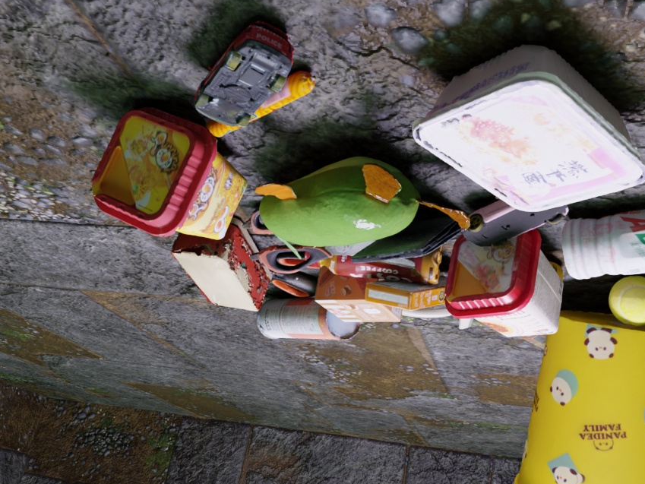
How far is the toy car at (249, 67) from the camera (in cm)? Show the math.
Edge pixels: (282, 31), (213, 120)
Actual size across the line of sight ≈ 9.6 cm
Size in pixels = √((282 − 213)² + (120 − 31)²) = 113 px
Focal length ≈ 700 px
Depth = focal length × actual size / size in pixels = 700 × 9.6 / 113 = 59.5 cm
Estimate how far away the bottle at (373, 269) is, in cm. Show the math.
Edge pixels: (320, 266), (442, 257)
Actual size across the line of sight ≈ 15.9 cm
Size in pixels = √((442 − 320)² + (266 − 257)²) = 122 px
Depth = focal length × actual size / size in pixels = 700 × 15.9 / 122 = 91.2 cm
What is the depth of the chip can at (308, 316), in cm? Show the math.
Edge pixels: (256, 322), (359, 323)
Actual size across the line of sight ≈ 17.0 cm
Size in pixels = √((359 − 256)² + (323 − 322)²) = 103 px
Depth = focal length × actual size / size in pixels = 700 × 17.0 / 103 = 115.5 cm
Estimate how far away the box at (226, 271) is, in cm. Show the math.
Edge pixels: (194, 236), (253, 311)
Actual size across the line of sight ≈ 13.5 cm
Size in pixels = √((253 − 194)² + (311 − 236)²) = 95 px
Depth = focal length × actual size / size in pixels = 700 × 13.5 / 95 = 99.5 cm
